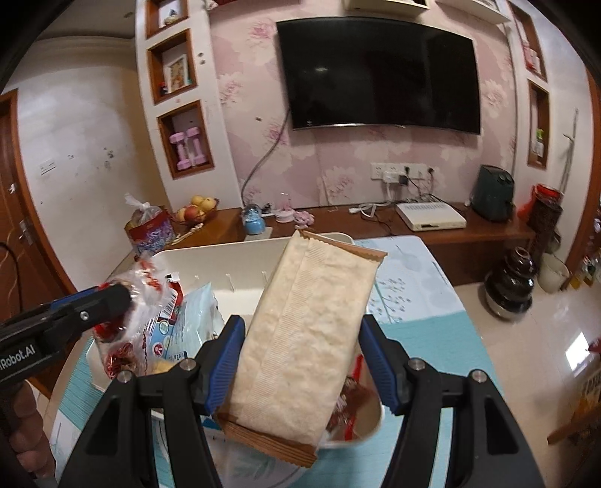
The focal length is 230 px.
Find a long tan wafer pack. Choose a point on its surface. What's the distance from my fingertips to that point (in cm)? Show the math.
Where the fingertips would meet: at (302, 321), depth ≈ 12.9 cm
Long tan wafer pack: at (308, 338), depth ≈ 11.5 cm
Ahead = object depth - fingertip depth = 11.5 - 12.9 = -1.4 cm
Right of the fingertips ≈ 0.3 cm
Down from the fingertips ≈ 0.5 cm
Straight-line distance = √(ahead² + right² + down²) = √((-1.4)² + 0.3² + 0.5²) = 1.5 cm
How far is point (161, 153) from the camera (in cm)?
101.9
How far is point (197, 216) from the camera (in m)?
1.004
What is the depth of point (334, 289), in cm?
12.8
